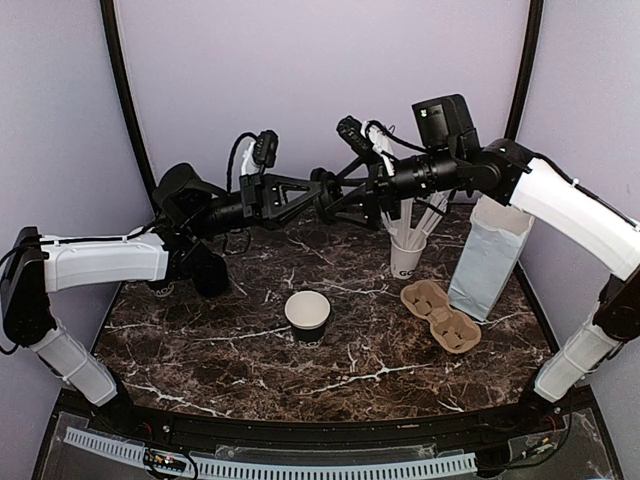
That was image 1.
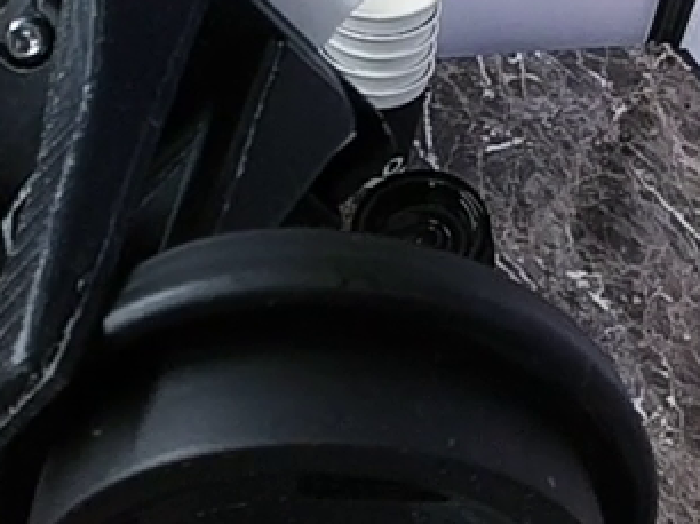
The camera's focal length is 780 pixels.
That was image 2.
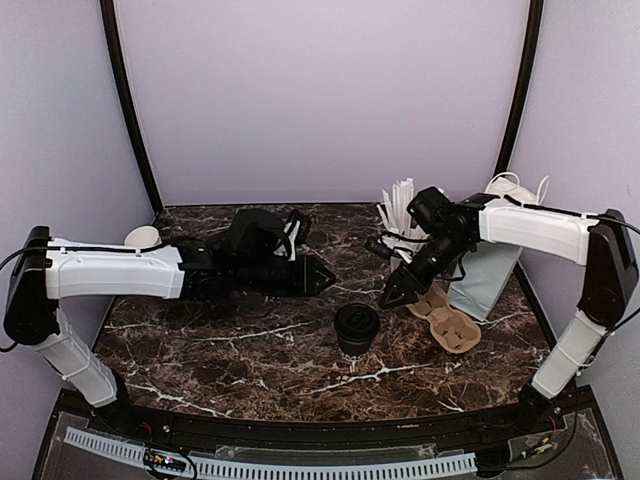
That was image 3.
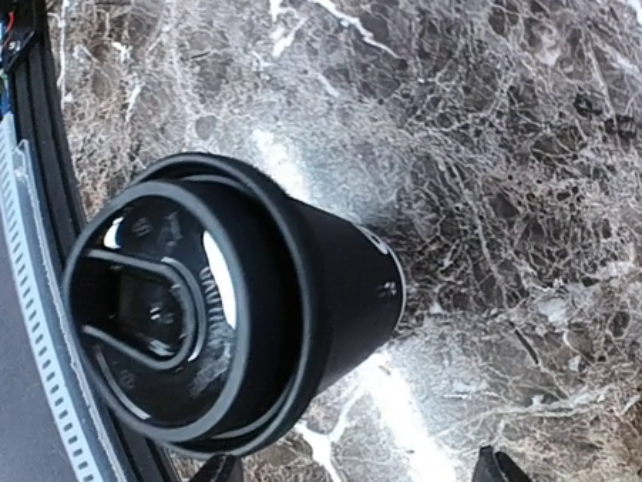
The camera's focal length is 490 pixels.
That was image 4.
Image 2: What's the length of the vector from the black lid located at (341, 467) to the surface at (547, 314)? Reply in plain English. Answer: The segment joining the black lid located at (341, 467) and the surface at (547, 314) has a length of 0.029 m.
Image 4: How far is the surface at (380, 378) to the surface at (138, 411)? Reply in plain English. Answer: The surface at (138, 411) lies at a distance from the surface at (380, 378) of about 0.123 m.
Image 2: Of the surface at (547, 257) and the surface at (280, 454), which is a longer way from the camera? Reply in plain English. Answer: Of the surface at (547, 257) and the surface at (280, 454), the one with the larger depth is the surface at (547, 257).
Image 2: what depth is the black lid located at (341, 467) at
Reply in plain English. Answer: The range from the camera to the black lid located at (341, 467) is 0.069 m.
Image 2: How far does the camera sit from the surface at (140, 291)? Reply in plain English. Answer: The surface at (140, 291) sits 0.077 m from the camera.
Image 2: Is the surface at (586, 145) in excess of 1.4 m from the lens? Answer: no
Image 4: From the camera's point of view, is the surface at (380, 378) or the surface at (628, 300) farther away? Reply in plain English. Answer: Between the surface at (628, 300) and the surface at (380, 378), the one lying at greater depth is the surface at (380, 378).
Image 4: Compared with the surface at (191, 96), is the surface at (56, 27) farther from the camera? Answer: yes
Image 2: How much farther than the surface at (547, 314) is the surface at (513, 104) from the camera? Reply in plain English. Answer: The distance from the camera to the surface at (513, 104) minus the distance to the surface at (547, 314) comes out to 0.630 m.
